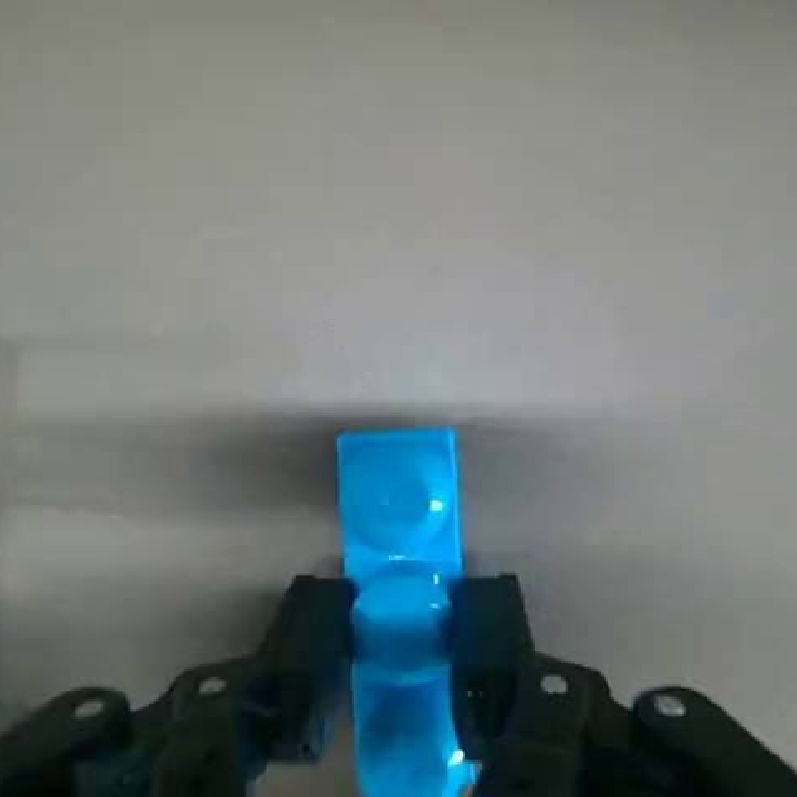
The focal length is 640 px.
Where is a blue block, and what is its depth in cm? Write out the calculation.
Position in the image: (397, 517)
Edge pixels: (351, 616), (448, 612)
Apparent size = √((448 − 351)² + (616 − 612)²) = 97 px
Actual size ≈ 2.0 cm
Distance from the camera = focal length × actual size ÷ apparent size = 640 × 2.0 ÷ 97 = 13.2 cm
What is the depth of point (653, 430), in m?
0.212
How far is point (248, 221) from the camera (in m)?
0.209
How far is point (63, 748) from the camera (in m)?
0.084
